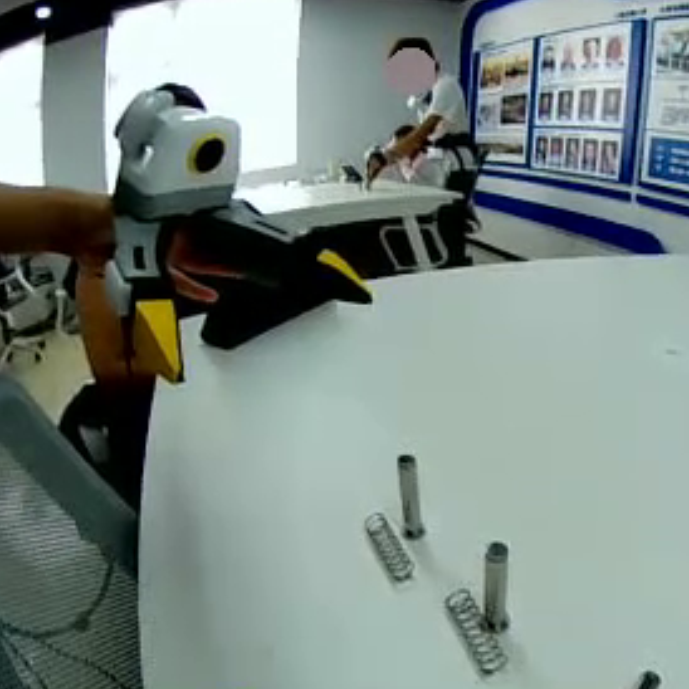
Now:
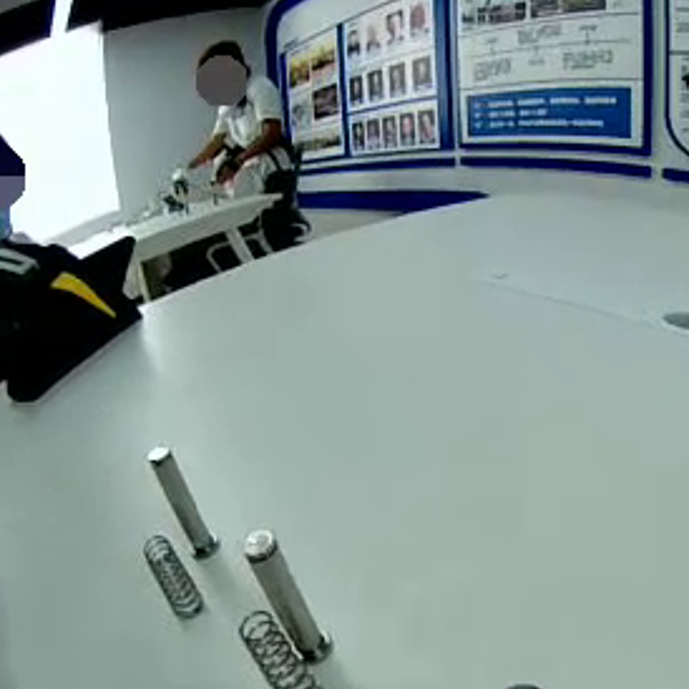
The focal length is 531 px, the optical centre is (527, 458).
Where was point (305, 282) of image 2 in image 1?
[500, 308]
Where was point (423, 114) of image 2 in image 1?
[607, 144]
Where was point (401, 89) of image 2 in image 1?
[588, 114]
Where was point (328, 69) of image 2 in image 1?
[520, 78]
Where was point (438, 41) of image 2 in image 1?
[631, 76]
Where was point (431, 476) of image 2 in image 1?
[599, 521]
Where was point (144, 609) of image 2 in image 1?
[364, 569]
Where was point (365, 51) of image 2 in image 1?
[559, 70]
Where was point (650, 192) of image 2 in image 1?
out of view
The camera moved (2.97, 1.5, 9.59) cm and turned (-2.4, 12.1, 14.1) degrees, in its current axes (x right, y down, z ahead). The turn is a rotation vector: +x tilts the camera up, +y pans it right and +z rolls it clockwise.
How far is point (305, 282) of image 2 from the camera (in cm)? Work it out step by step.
Match in image 1: (500, 308)
Lens distortion: too large to triangulate
Depth ≈ 59.3 cm
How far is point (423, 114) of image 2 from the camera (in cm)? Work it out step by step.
Match in image 1: (607, 144)
Lens distortion: too large to triangulate
Depth ≈ 261.0 cm
